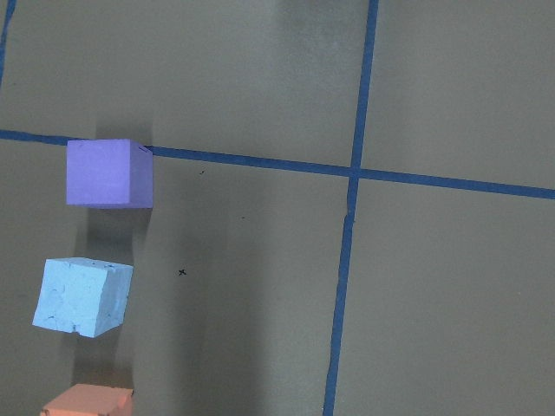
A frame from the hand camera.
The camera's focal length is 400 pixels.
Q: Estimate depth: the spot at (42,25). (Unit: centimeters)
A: Approximately 43.9 centimeters
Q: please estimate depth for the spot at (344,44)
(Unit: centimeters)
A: Approximately 42.4 centimeters
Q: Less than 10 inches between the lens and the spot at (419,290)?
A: No
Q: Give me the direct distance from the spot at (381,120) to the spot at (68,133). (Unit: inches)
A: Approximately 13.1 inches
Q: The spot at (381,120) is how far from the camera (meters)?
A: Approximately 0.417 meters
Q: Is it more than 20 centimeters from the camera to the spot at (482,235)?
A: Yes
